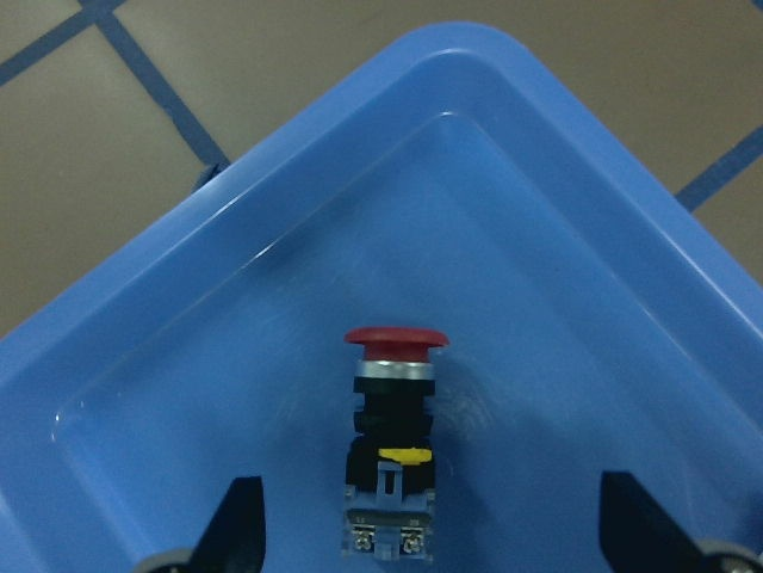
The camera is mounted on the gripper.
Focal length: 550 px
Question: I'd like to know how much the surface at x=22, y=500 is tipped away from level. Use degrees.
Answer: 53

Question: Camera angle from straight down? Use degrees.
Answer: 11

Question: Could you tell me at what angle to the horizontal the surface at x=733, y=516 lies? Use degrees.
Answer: 1

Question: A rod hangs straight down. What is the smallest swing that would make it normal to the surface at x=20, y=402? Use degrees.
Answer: 59

